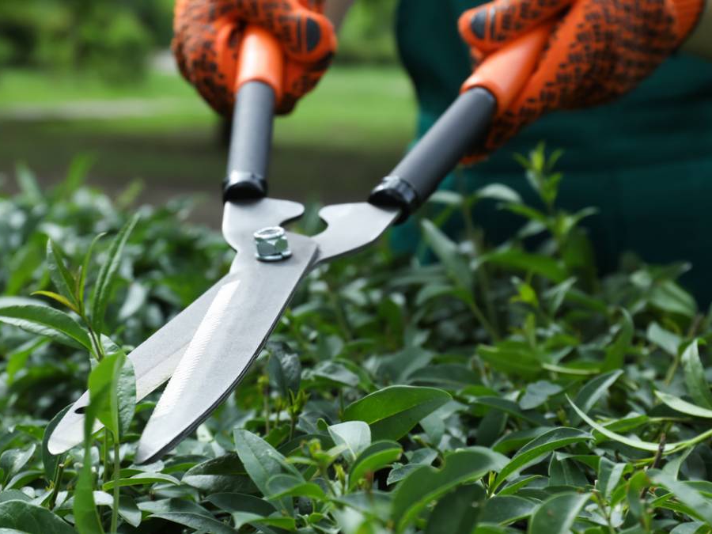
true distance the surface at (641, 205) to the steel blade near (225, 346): 69.9 cm
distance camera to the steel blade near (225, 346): 83.5 cm
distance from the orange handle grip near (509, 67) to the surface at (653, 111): 37.5 cm
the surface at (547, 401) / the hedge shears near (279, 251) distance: 20.4 cm
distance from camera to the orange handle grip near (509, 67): 106.5 cm
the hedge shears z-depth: 93.9 cm
